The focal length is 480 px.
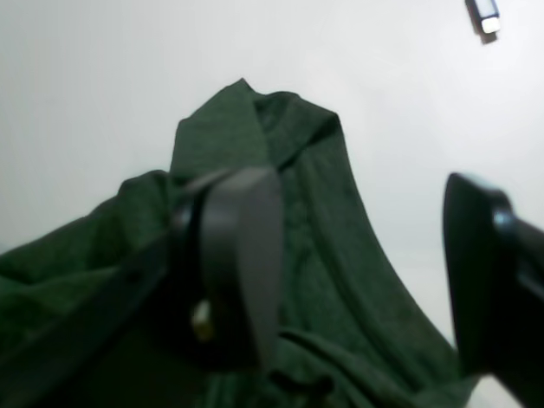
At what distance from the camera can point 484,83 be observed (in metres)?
0.225

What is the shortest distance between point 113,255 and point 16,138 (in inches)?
4.27

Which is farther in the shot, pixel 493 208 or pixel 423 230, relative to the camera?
pixel 423 230

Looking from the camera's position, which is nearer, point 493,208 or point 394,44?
point 493,208

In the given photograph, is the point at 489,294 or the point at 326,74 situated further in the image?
the point at 326,74

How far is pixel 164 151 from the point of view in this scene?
0.277m

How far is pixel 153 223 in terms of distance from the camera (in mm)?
251

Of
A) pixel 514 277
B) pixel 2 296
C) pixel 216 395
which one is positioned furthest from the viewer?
pixel 2 296

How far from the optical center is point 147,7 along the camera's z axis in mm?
307

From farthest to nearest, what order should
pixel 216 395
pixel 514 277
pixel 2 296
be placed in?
pixel 2 296
pixel 216 395
pixel 514 277

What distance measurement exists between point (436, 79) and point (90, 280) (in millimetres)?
199

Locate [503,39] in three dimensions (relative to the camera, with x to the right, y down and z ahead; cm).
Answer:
(11.6, -8.3, 22.8)

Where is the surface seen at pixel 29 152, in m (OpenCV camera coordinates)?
(-0.136, -0.028, 0.308)

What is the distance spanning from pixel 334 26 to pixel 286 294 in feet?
0.477

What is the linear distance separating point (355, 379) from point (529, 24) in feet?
0.630

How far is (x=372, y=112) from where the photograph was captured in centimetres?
24.2

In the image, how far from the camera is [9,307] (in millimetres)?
252

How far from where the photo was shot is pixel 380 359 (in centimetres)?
20.7

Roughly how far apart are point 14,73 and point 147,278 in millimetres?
292

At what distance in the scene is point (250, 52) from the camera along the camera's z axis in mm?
275

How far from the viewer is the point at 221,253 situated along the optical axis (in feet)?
0.275

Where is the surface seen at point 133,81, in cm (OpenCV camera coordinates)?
(-7.6, -6.9, 29.6)

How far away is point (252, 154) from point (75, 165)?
0.380ft
